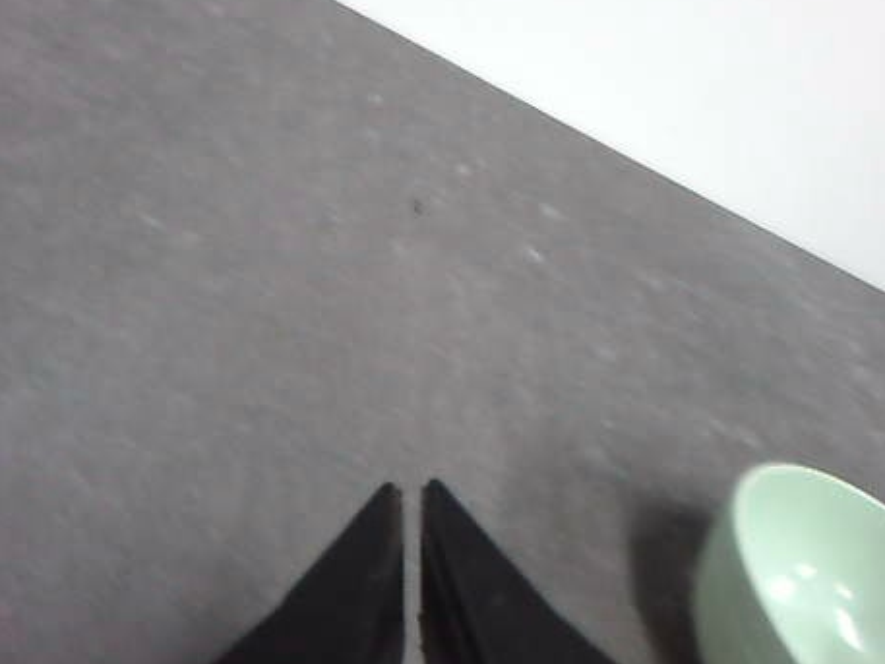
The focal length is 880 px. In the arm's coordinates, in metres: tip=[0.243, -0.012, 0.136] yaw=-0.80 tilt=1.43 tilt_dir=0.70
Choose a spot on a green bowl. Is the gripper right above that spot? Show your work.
Green bowl: pixel (849, 626)
Spot straight below the gripper: below the picture
Gap right in the picture: about 0.237 m
Gap up in the picture: about 0.142 m
Picture right, in the arm's axes = (cos(yaw), sin(yaw)) = (cos(-0.80), sin(-0.80)) = (0.697, -0.717)
Picture up, in the arm's axes = (-sin(yaw), cos(yaw)) = (0.717, 0.697)
Move = gap right * picture right + gap up * picture up = 0.237 * (0.697, -0.717) + 0.142 * (0.717, 0.697) = (0.267, -0.071) m
Goal = tip + move = (0.243, -0.012) + (0.267, -0.071) = (0.510, -0.083) m
Distance to move = sqrt(0.267^2 + (-0.071)^2) = 0.276 m
Lined up (within 0.02 m)? 0.276 >= 0.02, so no
